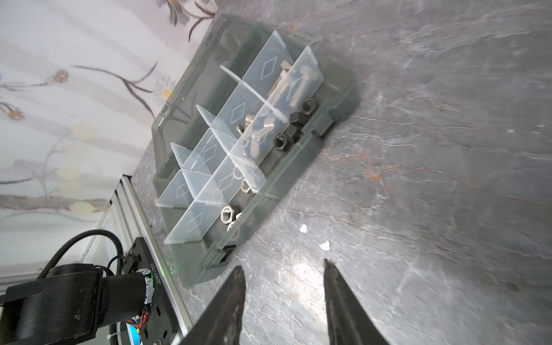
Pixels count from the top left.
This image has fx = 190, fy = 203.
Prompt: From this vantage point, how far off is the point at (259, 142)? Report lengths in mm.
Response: 251

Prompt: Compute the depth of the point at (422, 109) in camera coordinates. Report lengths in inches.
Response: 7.5

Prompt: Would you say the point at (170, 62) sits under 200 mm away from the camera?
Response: no

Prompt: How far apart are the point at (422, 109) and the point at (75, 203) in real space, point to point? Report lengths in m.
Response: 0.727

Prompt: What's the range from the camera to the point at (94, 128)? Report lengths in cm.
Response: 44.8

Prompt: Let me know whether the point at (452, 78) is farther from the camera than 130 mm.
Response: yes

